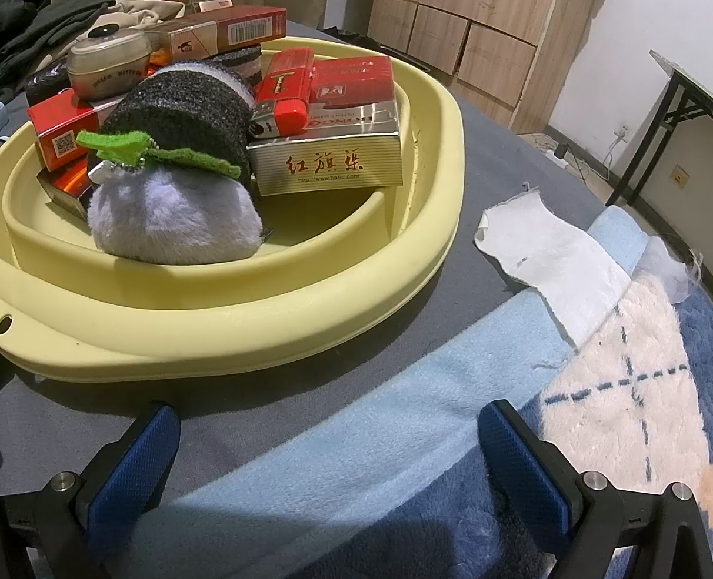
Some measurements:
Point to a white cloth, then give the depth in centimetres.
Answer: [555, 251], 17.3 cm
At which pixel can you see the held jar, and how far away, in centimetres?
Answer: No held jar in view, so I can't say.
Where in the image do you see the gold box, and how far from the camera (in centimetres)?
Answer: [325, 163], 14.0 cm
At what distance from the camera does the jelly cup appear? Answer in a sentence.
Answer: The camera can't see the jelly cup from here.
